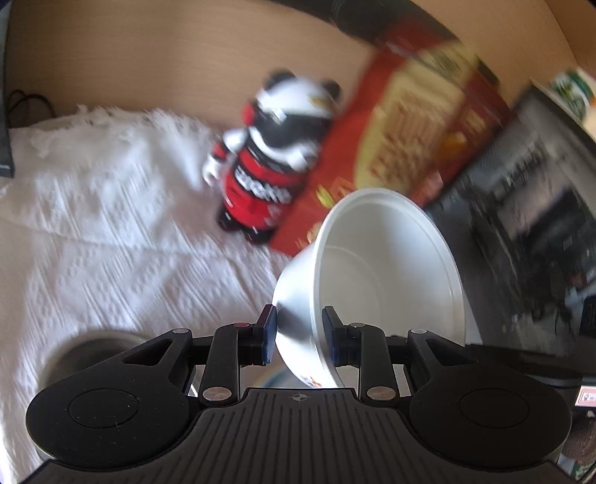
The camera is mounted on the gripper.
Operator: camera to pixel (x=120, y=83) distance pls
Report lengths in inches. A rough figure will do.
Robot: About 11 in.
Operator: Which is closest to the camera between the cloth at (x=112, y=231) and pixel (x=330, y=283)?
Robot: Pixel (x=330, y=283).
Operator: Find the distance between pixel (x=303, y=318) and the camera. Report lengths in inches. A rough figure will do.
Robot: About 5 in.
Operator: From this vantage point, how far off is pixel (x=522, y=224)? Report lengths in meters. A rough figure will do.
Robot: About 0.30 m.
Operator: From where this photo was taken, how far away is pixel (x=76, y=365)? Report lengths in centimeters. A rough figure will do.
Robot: About 19 cm.
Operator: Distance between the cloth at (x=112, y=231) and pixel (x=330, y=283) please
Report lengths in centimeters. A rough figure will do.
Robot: About 29 cm.
